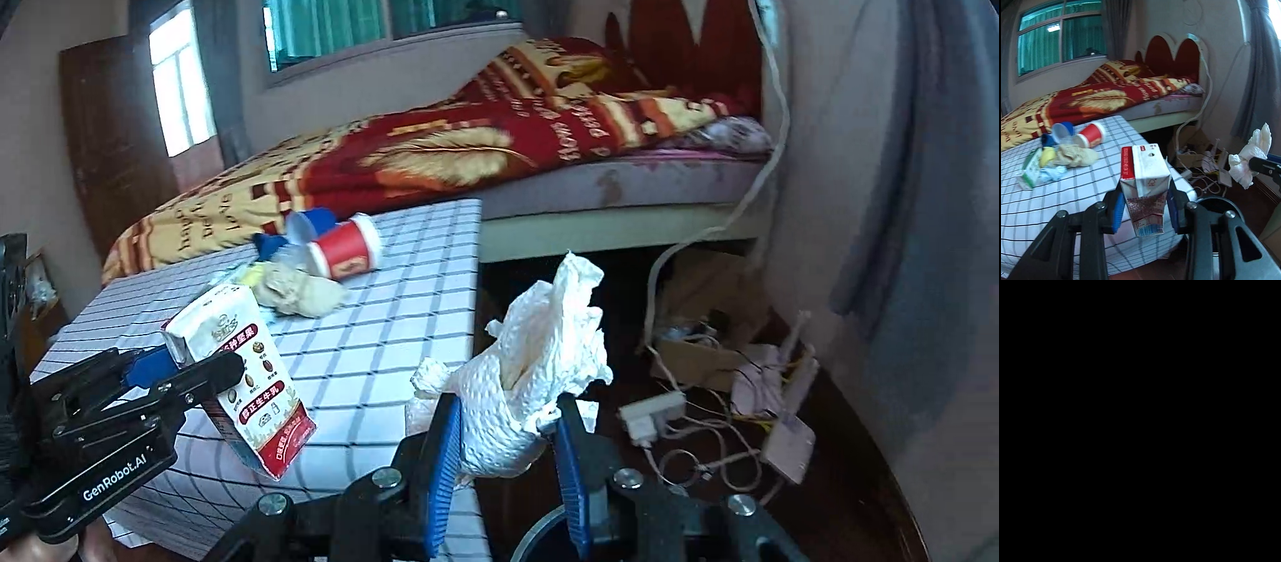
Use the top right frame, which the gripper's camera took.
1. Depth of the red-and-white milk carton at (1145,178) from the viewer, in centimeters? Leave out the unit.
8.8
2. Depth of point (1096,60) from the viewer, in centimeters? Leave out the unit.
169.7
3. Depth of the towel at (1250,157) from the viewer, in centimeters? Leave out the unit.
13.2
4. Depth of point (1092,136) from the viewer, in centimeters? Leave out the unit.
34.6
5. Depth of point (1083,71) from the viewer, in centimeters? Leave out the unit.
167.4
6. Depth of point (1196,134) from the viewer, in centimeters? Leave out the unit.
105.5
